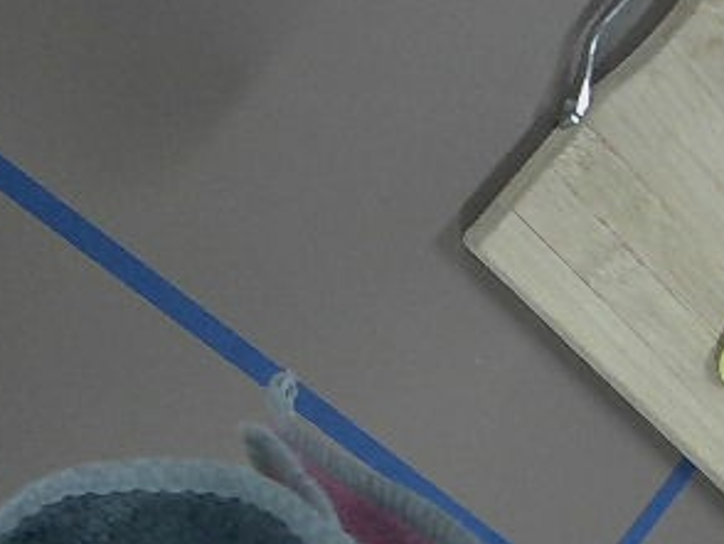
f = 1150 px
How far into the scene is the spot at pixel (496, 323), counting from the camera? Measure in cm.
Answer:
46.6 cm
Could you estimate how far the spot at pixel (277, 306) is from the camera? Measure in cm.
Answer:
43.2 cm
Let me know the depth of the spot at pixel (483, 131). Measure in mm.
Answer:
444 mm
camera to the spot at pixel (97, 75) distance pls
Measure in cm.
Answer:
39.0 cm
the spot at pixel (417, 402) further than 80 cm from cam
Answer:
no
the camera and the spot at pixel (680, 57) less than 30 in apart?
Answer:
yes
